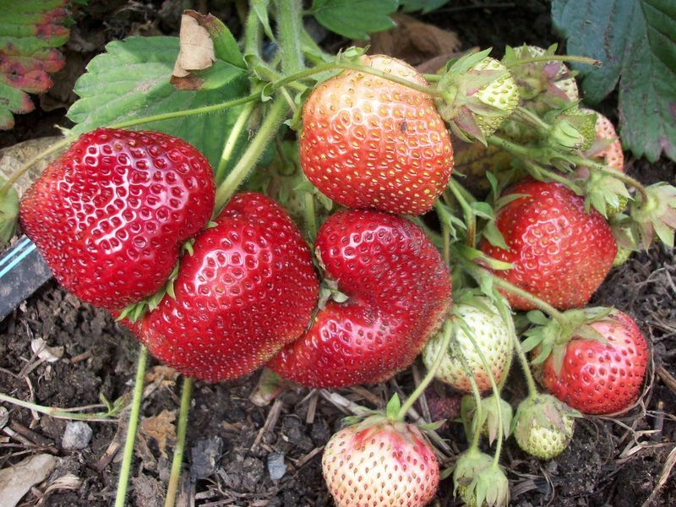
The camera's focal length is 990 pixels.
Determine whether the ripe red strawberry @ x=118, y=213 is narrower than 9 centimeters. -> yes
Any idea how wide the unripe green strawberry @ x=485, y=341 is? Round it. -> 2 centimeters
Work out which of the ripe red strawberry @ x=118, y=213 and the strawberry calyx @ x=561, y=333 is closer to the camera. -> the ripe red strawberry
